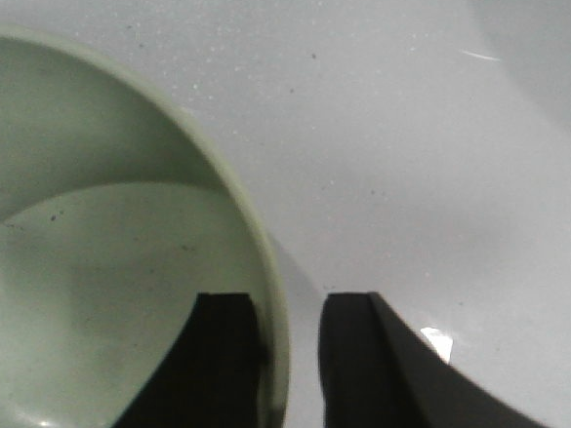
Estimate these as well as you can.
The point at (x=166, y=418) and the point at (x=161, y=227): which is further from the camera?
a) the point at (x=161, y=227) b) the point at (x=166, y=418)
a) the point at (x=161, y=227)
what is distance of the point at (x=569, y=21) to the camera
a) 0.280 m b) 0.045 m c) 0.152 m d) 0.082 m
c) 0.152 m
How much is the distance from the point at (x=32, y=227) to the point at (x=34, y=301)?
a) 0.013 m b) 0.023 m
b) 0.023 m
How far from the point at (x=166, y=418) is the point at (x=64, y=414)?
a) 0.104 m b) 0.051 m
a) 0.104 m
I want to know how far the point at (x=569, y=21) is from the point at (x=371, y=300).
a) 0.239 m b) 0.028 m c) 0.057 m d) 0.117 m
d) 0.117 m
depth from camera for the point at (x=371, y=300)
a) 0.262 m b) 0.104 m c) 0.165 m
b) 0.104 m
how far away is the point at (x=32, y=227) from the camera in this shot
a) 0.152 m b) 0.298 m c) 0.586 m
a) 0.152 m
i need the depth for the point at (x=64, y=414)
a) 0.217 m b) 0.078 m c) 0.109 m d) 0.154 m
d) 0.154 m
